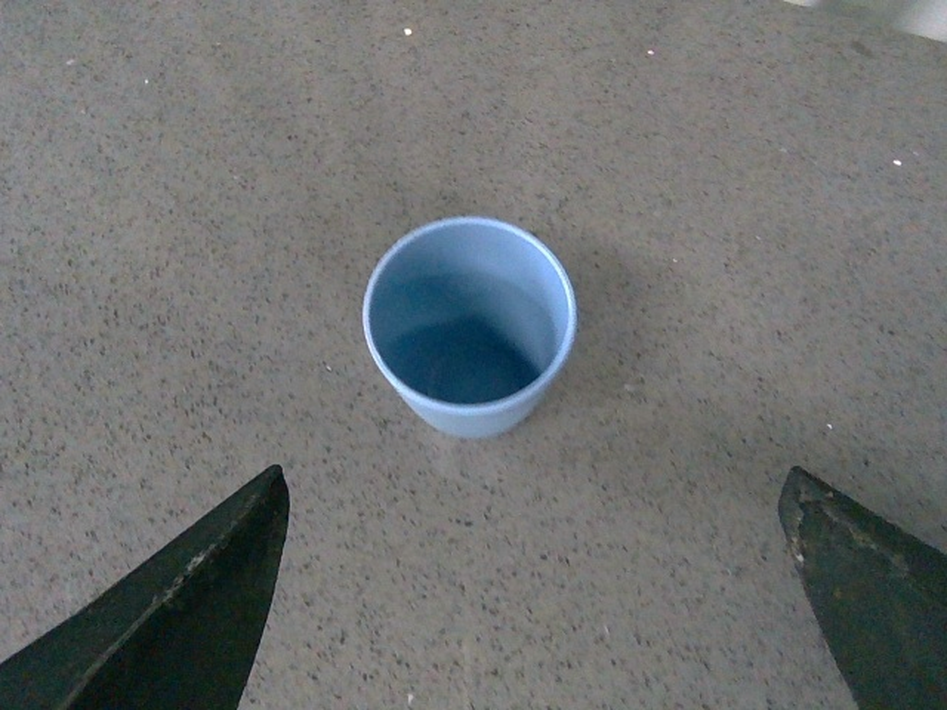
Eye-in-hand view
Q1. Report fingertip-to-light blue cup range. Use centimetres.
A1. 18.8 cm

